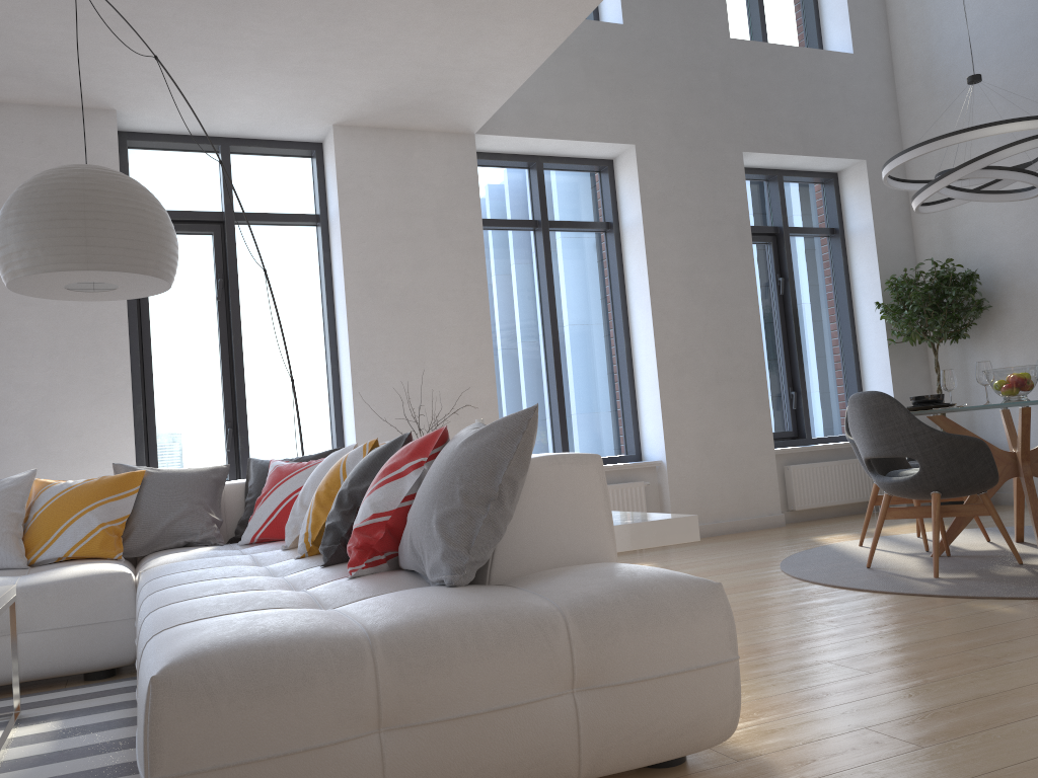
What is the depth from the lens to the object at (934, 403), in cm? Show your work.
Edges: (907, 408), (953, 403)
Physical span across the line of sight ~ 22.7 cm
Apparent span = sqrt((953 - 907)**2 + (408 - 403)**2) = 46 px
Focal length ~ 900 px
Depth = focal length * physical span / apparent span = 900 * 22.7 / 46 = 444.1 cm
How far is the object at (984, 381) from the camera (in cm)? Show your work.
Edges: (989, 360), (986, 403)
Physical span across the line of sight ~ 21.1 cm
Apparent span = sqrt((989 - 986)**2 + (403 - 360)**2) = 43 px
Depth = focal length * physical span / apparent span = 900 * 21.1 / 43 = 441.6 cm
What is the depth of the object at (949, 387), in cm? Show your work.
Edges: (949, 368), (951, 406)
Physical span across the line of sight ~ 20.3 cm
Apparent span = sqrt((951 - 949)**2 + (406 - 368)**2) = 38 px
Depth = focal length * physical span / apparent span = 900 * 20.3 / 38 = 480.8 cm
